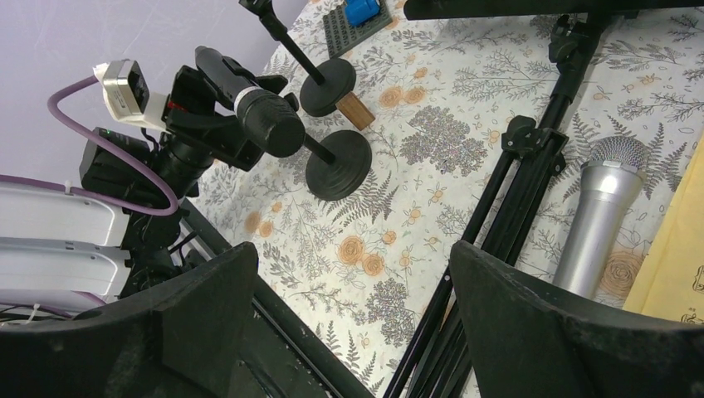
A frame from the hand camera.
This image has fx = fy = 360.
[request] Should the camera swing right or left to carry the yellow sheet music away from the centre of the view?
[reply] left
[request] In a camera coordinate system whose z axis points into the scene, would the black microphone @ (270, 120) sit at a higher z than the black disc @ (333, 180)?
[reply] no
[request] In pixel coordinates, is x of the yellow sheet music minus x of the black microphone @ (270, 120) negative or positive?
[reply] positive
[request] If a tool must reach the silver microphone @ (614, 167) from the side not facing the black microphone @ (270, 120), is that left or right, from the camera's view?
[reply] right
[request] A lid slides in horizontally and hides the black disc only after hiding the silver microphone @ (614, 167). From which side of the image does it enter: left or right?
[reply] right
